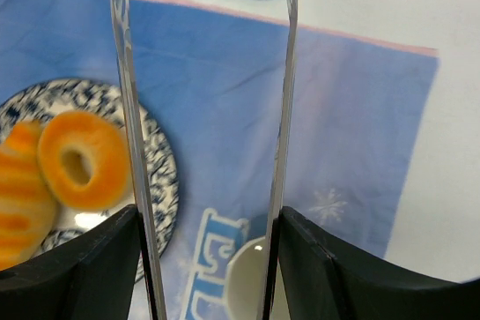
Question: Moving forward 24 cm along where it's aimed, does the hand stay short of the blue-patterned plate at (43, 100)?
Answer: no

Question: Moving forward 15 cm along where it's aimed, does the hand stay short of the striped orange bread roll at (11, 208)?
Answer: no

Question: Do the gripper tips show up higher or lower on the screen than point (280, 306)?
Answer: higher

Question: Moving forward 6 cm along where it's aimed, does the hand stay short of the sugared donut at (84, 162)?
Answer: yes

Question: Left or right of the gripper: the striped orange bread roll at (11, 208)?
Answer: left

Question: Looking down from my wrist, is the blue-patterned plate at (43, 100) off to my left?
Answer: yes

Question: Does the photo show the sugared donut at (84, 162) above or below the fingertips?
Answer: above

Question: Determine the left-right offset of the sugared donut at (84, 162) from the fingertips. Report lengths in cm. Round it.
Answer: left 11 cm

